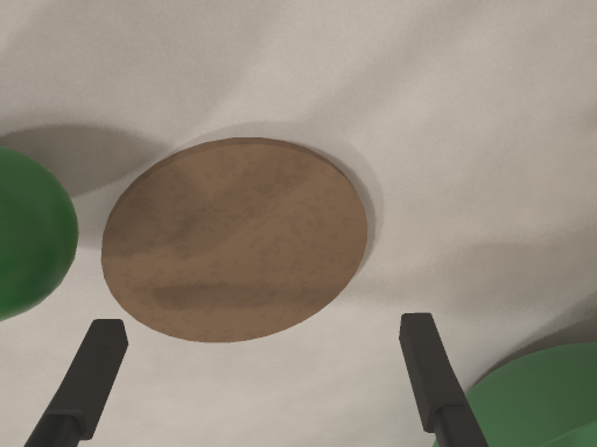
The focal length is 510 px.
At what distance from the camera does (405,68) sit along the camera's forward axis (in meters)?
0.14

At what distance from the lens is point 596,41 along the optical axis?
150mm

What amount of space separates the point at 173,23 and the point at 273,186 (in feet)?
0.18

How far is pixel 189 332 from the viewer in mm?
186

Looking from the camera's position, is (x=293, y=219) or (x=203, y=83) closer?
(x=203, y=83)

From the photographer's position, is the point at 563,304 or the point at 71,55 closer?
the point at 71,55

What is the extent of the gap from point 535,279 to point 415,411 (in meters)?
0.10

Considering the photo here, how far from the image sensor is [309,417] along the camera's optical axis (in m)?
0.25

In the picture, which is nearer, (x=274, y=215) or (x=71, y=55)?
(x=71, y=55)

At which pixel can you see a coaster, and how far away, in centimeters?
(233,240), 16.2 centimeters

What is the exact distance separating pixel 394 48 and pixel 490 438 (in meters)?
0.16

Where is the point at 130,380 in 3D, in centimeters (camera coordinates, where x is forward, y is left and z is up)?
(20.2, 6.7, -6.3)

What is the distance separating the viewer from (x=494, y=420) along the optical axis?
0.704 feet

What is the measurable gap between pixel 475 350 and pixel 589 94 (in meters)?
0.14

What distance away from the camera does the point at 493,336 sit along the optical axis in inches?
9.61

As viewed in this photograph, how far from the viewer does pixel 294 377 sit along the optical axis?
22.7 cm

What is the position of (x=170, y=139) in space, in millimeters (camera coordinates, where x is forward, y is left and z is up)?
(139, 35, 23)

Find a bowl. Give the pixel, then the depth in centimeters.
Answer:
(540, 399), 20.8 centimeters

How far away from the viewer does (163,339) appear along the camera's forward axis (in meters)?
0.19
